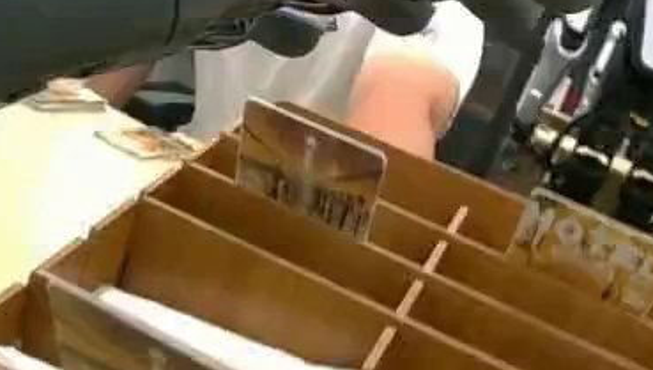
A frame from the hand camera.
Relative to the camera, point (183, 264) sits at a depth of 10.6 inches.
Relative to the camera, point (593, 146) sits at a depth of 84.3 inches.
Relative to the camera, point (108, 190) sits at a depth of 22.1 inches.
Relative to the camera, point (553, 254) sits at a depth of 10.6 inches.
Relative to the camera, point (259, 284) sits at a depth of 10.3 inches.
